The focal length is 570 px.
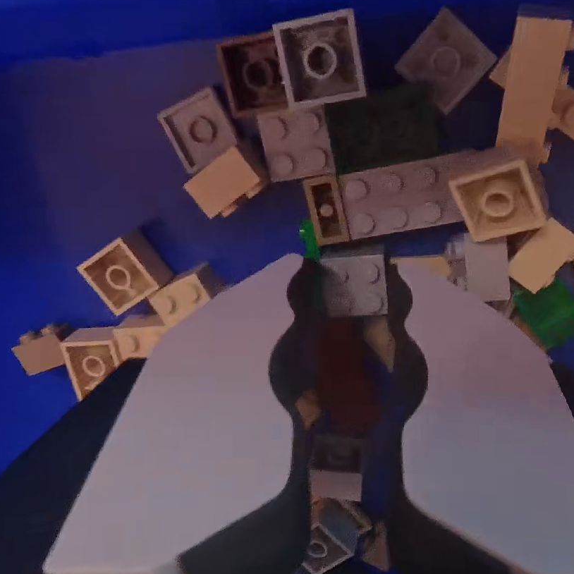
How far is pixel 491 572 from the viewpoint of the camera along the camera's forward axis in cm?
6.1

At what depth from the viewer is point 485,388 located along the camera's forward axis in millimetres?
85

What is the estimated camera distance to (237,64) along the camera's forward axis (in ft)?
0.430

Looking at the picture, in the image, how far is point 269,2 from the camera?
0.351 feet

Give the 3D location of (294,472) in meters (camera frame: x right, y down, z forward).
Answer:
(0.002, 0.024, 0.074)

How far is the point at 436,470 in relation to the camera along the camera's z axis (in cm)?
7.2

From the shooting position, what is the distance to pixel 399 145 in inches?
4.87

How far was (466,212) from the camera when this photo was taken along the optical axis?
11.2 centimetres

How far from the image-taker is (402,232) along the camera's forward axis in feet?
0.457

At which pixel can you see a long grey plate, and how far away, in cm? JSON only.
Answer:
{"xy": [400, 197], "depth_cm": 12.7}
